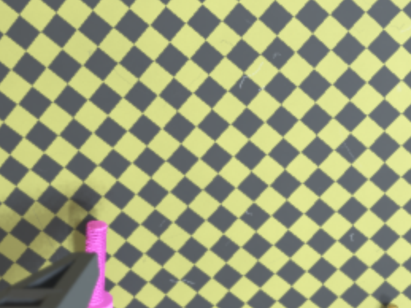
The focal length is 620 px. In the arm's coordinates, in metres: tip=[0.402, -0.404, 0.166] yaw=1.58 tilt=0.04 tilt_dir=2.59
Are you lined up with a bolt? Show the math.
Bolt: pixel (101, 297)
Spot straight below the gripper: (268, 94)
Offset right in the picture: about -0.068 m
Offset up in the picture: about -0.081 m
Picture right, in the arm's axes = (cos(yaw), sin(yaw)) = (cos(1.58), sin(1.58)) = (-0.009, 1.000)
Picture up, in the arm's axes = (-sin(yaw), cos(yaw)) = (-1.000, -0.009)
Move = offset right * picture right + offset up * picture up = -0.068 * (-0.009, 1.000) + (-0.081) * (-1.000, -0.009) = (0.082, -0.067) m
New position = tip + move = (0.402, -0.404) + (0.082, -0.067) = (0.484, -0.471) m
Distance to move = sqrt(0.082^2 + (-0.067)^2) = 0.106 m
Lined up (within 0.02 m)? 0.106 >= 0.02, so no
